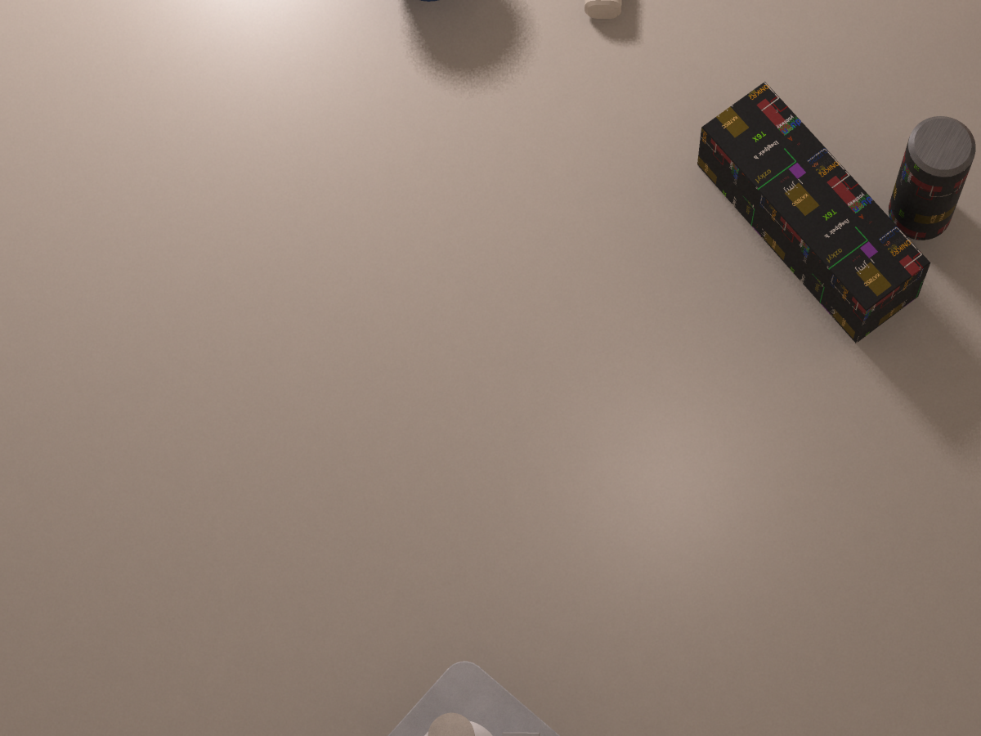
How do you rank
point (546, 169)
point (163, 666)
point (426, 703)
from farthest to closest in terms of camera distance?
point (546, 169) > point (163, 666) > point (426, 703)

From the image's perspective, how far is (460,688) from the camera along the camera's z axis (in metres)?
1.736

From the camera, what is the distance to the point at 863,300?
1.856 m

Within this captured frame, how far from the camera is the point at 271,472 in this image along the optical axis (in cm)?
190.1

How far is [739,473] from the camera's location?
1.887 meters

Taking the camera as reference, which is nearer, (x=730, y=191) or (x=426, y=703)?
(x=426, y=703)

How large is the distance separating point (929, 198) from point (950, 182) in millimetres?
31

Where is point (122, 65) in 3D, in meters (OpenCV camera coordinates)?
(-0.322, -0.264, 2.036)

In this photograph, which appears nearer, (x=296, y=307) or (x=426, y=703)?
(x=426, y=703)

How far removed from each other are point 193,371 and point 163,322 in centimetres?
5.2

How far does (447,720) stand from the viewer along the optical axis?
1.495 metres

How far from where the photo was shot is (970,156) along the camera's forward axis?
1.832 m

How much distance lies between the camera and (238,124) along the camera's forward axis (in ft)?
6.601

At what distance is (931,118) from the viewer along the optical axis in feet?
6.051

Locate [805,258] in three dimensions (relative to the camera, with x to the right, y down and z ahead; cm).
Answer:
(25.7, -8.9, 189.8)

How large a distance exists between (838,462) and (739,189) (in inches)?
9.49

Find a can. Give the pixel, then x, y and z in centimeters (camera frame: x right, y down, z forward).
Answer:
[931,177], at (34.8, -15.1, 183.4)

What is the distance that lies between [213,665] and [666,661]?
359 millimetres
